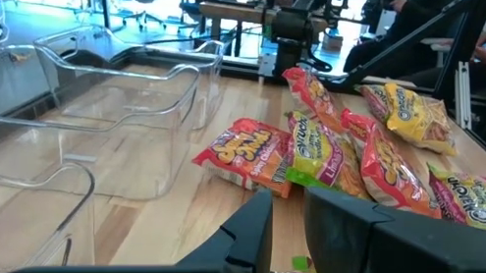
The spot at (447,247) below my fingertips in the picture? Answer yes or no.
Yes.
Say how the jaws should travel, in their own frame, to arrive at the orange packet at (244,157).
The gripper should go 26 millimeters left, 87 millimeters down and 261 millimeters forward.
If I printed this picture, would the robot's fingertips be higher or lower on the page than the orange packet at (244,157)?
In the picture, the robot's fingertips appear lower than the orange packet at (244,157).
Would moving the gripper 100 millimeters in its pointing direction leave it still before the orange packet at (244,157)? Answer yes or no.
yes
